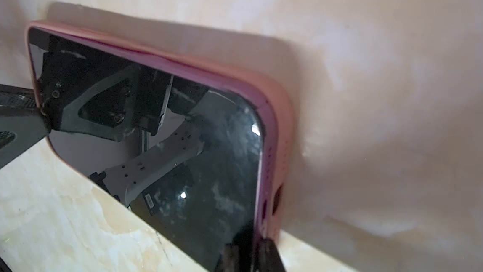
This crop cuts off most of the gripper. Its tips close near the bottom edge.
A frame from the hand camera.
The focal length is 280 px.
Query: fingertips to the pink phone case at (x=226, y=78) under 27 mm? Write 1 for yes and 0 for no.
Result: 0
